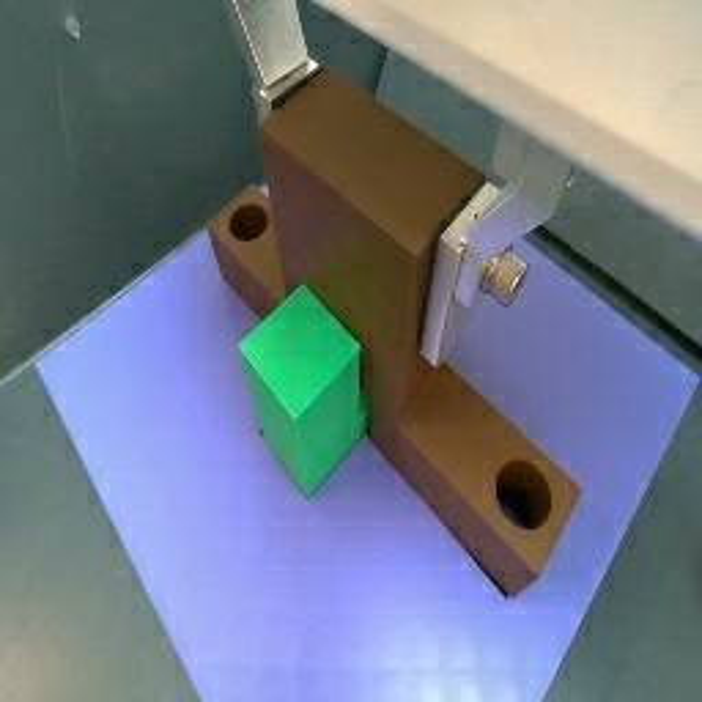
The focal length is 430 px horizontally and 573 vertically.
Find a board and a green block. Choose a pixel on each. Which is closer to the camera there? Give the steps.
Board: at (165, 522), depth ≈ 17.3 cm
Green block: at (308, 390), depth ≈ 13.9 cm
Depths: 13.9 < 17.3
Closer: green block
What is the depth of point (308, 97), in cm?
13.3
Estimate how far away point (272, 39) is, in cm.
12.9
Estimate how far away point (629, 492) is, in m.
0.18
